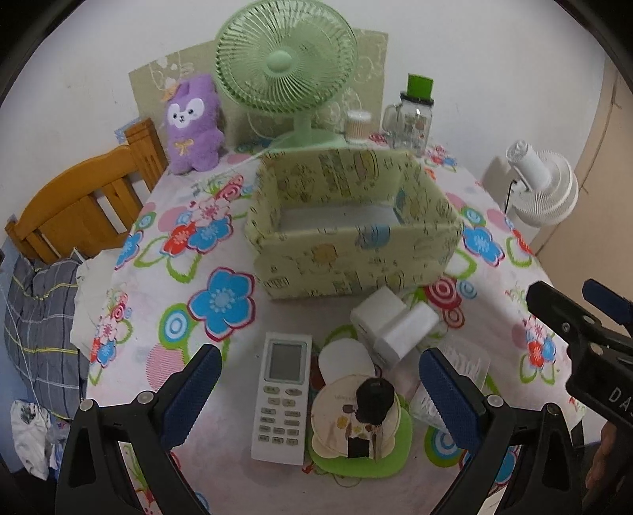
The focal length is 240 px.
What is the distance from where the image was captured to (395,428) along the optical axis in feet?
0.544

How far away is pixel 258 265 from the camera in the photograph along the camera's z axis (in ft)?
0.667

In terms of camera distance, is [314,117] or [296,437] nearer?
[296,437]

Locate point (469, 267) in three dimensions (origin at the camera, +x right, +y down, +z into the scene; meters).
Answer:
(0.205, -0.013, 0.287)

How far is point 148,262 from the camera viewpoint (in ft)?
0.992

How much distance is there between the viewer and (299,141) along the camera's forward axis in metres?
0.437

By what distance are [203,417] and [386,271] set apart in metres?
0.230

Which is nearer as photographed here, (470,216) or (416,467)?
(416,467)

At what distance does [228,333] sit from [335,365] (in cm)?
11.8

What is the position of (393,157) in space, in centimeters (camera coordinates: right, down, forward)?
(9.7, -15.7, 28.2)

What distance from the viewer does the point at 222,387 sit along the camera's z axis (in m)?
0.208

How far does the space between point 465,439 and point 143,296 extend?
0.360m

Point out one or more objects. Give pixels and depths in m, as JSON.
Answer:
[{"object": "flowered tabletop", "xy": [174, 285], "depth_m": 0.278}]

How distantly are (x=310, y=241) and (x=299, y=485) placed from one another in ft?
0.695

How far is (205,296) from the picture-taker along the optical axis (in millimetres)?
268

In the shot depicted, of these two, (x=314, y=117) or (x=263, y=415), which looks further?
(x=314, y=117)

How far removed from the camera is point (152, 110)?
1.225ft

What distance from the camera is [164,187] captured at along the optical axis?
0.423 meters
